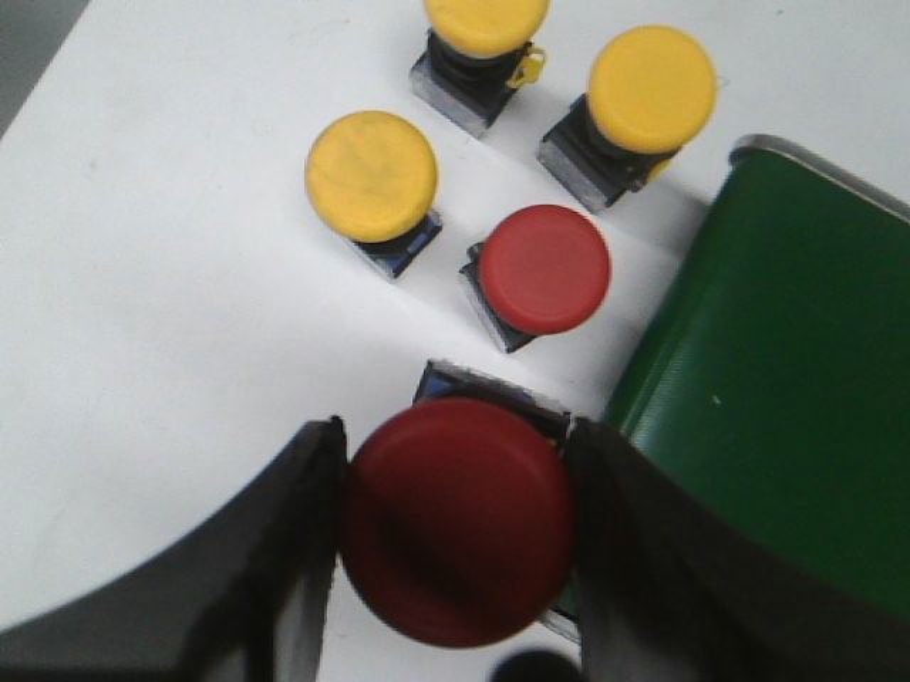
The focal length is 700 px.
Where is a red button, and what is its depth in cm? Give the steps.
Location: (459, 510)
Edges: (457, 398), (457, 645)
Span in the image = 645 - 398 = 247 px
Actual span ≈ 3.9 cm
Depth = focal length × actual span / span in the image = 700 × 3.9 / 247 = 11.1 cm
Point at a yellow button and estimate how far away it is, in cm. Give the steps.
Location: (651, 85)
Edges: (589, 89), (715, 89)
Span in the image = 715 - 589 = 126 px
Actual span ≈ 3.7 cm
Depth = focal length × actual span / span in the image = 700 × 3.7 / 126 = 20.6 cm
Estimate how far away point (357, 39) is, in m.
0.28
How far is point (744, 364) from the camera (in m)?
0.21
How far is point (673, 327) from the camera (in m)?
0.21
